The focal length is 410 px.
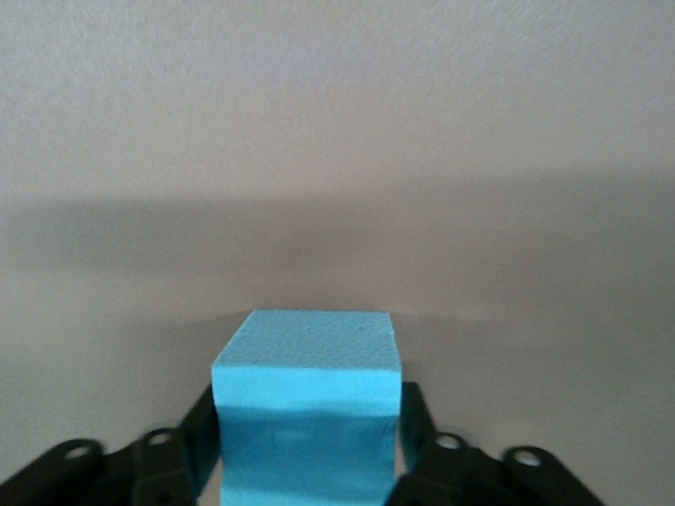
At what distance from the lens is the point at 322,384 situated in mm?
118

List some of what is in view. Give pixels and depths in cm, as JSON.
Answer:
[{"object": "blue cube", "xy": [310, 416], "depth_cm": 12.0}]

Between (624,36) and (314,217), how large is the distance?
0.126m

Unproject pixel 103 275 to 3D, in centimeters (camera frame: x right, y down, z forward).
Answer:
(-10.3, 0.8, 17.7)

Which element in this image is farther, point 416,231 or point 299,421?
point 416,231

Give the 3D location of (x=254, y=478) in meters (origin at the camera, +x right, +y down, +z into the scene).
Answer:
(-0.026, 0.067, 0.124)

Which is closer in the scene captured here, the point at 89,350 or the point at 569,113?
the point at 569,113

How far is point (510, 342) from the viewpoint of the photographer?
17.9 centimetres

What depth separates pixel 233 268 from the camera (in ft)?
0.568

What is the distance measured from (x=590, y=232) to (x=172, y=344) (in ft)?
0.609

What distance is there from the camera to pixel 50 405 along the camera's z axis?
0.662 feet

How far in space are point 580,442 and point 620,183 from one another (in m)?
0.125

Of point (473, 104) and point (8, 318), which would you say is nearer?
point (473, 104)

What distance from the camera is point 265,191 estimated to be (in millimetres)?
161

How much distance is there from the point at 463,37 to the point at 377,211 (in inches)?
2.68

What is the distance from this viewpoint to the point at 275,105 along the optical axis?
0.494 ft

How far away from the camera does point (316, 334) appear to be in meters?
0.144

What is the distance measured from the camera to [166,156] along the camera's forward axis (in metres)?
0.158
